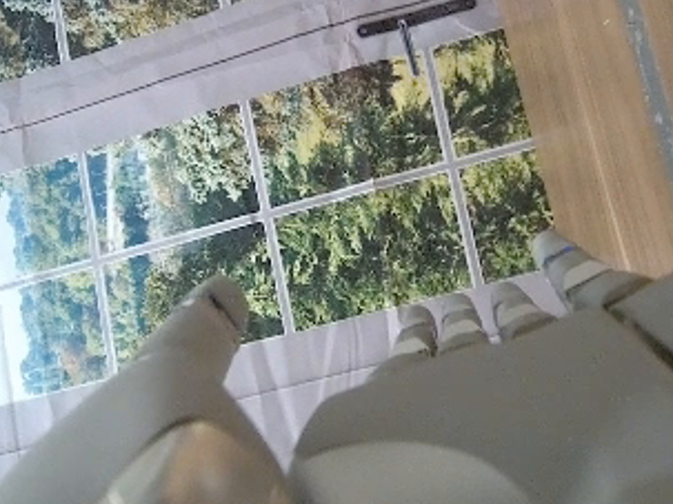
Order the spot at pixel (449, 101) and the spot at pixel (669, 165) by distance to the camera: which is closest?
Answer: The spot at pixel (669, 165) is nearer.
Compute the depth of the spot at pixel (596, 47) in camera coordinates.
Answer: It's 26.9 centimetres away.
I want to know how far the spot at pixel (292, 112) is from the camera.
Answer: Its depth is about 51.1 centimetres.
Work out how far the spot at pixel (334, 274) is from the camera's viewpoint.
Answer: The depth is 50.5 centimetres.
depth of the spot at pixel (38, 409)
Answer: Approximately 55.7 centimetres.
Estimate depth: the spot at pixel (456, 116).
Answer: I'd say 48.5 centimetres.
Distance between the spot at pixel (669, 165) and the spot at pixel (292, 112) please
Answer: The distance is about 36.6 centimetres.
